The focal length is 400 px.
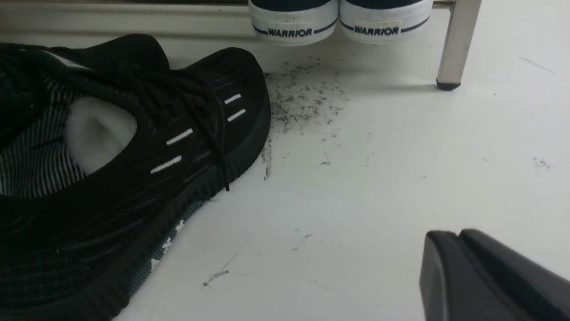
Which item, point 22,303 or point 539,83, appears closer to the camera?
point 22,303

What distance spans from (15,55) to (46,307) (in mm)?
159

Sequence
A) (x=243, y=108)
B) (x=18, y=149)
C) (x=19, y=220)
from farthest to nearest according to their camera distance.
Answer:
(x=243, y=108), (x=18, y=149), (x=19, y=220)

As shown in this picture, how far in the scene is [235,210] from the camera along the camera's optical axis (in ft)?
0.96

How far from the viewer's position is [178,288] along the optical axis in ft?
0.82

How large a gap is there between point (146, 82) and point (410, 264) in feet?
0.67

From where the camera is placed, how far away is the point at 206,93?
0.28 meters

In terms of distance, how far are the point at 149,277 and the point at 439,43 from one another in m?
0.38

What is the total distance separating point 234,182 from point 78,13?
41.3 centimetres

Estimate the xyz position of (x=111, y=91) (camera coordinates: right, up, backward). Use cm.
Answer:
(-10.2, 4.3, -23.8)

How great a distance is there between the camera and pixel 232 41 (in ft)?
1.58

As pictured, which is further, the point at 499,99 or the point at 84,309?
the point at 499,99

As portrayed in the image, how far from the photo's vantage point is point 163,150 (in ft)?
0.78

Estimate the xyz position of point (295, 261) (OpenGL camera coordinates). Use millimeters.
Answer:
(7, -63, -258)

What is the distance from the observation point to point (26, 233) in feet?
0.62

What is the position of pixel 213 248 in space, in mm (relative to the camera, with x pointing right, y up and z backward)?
(-48, -57, -269)

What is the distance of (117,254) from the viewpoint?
0.22m

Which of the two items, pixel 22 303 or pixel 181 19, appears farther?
pixel 181 19

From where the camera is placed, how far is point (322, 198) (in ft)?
0.97

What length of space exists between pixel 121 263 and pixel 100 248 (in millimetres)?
16

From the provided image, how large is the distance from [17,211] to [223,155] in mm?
128

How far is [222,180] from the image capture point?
0.29m

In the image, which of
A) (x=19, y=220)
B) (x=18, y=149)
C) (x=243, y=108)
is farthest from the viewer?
(x=243, y=108)
